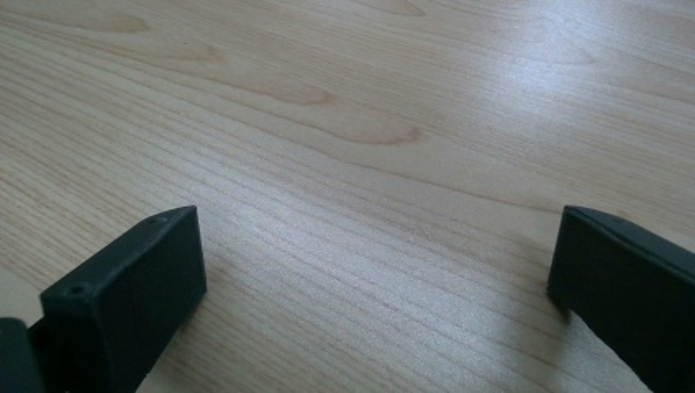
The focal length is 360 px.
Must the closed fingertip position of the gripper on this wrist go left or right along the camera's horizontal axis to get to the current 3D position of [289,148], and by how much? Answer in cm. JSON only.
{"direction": "left", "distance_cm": 2.8}

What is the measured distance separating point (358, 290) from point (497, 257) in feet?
0.135

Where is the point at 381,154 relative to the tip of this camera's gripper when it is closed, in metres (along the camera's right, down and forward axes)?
(0.003, -0.022, 0.004)

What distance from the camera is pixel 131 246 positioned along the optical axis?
68 mm

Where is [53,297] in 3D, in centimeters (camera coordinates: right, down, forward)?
(-4.5, 1.5, 5.4)

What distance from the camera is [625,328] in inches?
2.65

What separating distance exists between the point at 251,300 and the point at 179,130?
6.5cm

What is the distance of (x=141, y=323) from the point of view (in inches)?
2.59

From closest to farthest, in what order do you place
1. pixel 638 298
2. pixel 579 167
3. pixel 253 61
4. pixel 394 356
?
pixel 638 298, pixel 394 356, pixel 579 167, pixel 253 61

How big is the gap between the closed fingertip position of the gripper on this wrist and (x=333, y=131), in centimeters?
3.4

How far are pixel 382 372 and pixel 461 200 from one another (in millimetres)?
54

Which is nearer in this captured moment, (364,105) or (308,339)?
(308,339)

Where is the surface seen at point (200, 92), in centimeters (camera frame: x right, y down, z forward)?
(-5.2, -3.8, 12.8)

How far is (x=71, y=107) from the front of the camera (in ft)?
0.412

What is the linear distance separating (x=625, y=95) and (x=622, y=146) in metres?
0.024

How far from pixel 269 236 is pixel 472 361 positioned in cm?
6.4

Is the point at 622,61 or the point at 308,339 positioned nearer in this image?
the point at 308,339

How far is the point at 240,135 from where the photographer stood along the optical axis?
12.0 cm

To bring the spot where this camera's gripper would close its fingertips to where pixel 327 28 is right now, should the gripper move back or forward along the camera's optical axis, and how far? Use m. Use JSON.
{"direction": "forward", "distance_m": 0.030}

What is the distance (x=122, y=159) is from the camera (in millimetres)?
116

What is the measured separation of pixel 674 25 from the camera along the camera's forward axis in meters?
0.143

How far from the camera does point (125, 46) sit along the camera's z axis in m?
0.139

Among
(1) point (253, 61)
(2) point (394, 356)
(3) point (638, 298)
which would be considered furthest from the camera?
(1) point (253, 61)

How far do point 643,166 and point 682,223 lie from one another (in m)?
0.020

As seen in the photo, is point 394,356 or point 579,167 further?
point 579,167

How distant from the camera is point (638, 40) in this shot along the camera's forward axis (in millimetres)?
140

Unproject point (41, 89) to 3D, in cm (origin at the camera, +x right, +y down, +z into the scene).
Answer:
(-11.1, -4.0, 12.9)
